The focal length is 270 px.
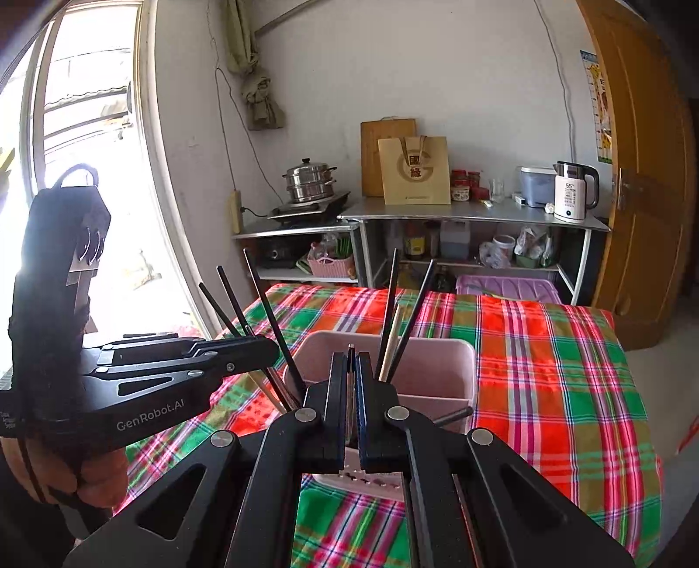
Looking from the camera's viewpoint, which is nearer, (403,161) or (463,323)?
(463,323)

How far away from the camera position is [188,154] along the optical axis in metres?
1.016

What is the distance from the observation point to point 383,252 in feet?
4.606

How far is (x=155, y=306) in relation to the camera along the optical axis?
7.608 ft

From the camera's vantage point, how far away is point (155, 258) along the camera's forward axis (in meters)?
2.855

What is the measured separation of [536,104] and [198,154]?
1739 millimetres

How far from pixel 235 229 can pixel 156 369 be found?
141.7 cm

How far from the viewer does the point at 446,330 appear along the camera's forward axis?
1.366 feet

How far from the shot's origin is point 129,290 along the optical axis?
277.4 cm

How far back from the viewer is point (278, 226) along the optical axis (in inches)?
50.47

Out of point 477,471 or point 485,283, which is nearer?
point 477,471

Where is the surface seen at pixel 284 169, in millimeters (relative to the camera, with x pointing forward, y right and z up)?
(1564, -406, 792)

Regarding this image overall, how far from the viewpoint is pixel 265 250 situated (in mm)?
1499

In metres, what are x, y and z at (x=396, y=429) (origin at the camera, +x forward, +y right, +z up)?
(0.075, 0.015, -0.042)

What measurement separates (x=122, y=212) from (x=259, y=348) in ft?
10.800

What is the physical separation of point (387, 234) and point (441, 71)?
0.973 m

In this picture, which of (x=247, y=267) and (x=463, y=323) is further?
(x=247, y=267)
